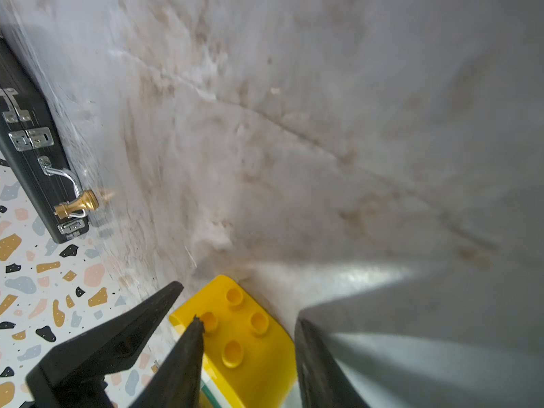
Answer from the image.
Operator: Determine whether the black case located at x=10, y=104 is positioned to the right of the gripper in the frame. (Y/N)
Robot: N
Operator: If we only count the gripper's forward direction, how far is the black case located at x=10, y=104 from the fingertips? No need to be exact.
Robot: 23 cm
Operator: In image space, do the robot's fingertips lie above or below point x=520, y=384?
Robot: above
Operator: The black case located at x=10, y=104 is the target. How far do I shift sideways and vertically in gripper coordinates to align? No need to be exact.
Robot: left by 29 cm, then up by 6 cm
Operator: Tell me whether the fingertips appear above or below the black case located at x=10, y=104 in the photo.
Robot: below
